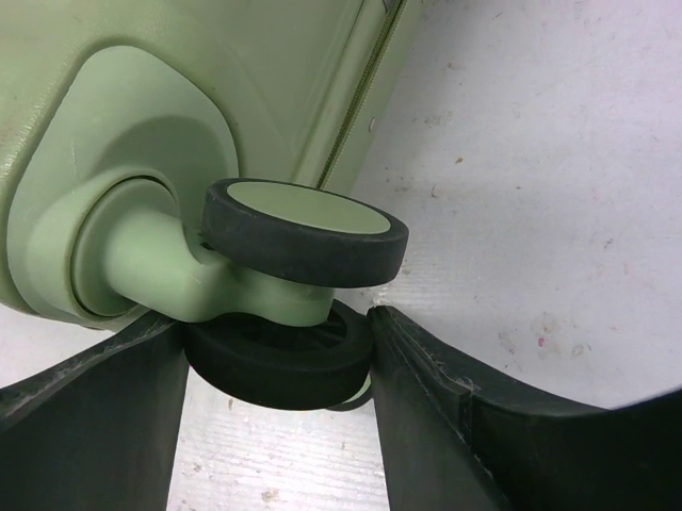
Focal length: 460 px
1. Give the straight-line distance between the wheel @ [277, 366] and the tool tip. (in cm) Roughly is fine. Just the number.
5
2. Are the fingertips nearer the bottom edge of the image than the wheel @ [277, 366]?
no
